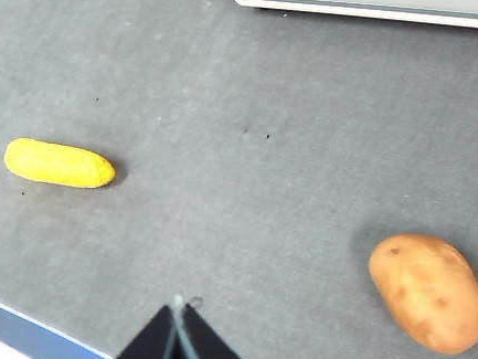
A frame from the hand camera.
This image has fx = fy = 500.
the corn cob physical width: 4.3 centimetres
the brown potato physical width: 6.2 centimetres
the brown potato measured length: 8.9 centimetres
